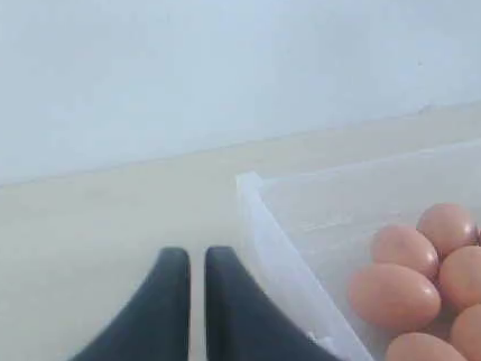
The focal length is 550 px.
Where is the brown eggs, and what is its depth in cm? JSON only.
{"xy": [395, 297], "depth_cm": 33.4}
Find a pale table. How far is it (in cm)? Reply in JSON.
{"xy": [11, 285], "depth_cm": 44.9}
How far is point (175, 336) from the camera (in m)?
0.08
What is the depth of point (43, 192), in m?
0.59
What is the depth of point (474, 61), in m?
0.66
